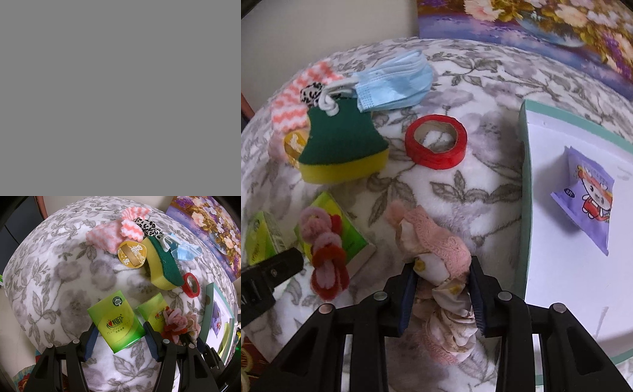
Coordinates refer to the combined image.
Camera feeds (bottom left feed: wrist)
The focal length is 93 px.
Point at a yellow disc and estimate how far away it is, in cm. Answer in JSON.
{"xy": [132, 255], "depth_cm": 14.1}
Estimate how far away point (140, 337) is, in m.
0.10
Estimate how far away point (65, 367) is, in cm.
11.3
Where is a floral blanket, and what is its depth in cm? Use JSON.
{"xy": [60, 274], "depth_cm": 15.0}
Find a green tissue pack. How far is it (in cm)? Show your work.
Location: (116, 321)
Endpoints: (99, 332), (133, 311)
Size in pixels = √((133 - 99)² + (332 - 311)²) = 40 px
Actual size ≈ 4.6 cm
Depth = focal length · actual size / size in pixels = 93 · 4.6 / 40 = 10.7 cm
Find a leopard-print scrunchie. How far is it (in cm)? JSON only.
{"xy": [146, 225], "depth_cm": 12.8}
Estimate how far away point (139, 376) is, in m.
0.12
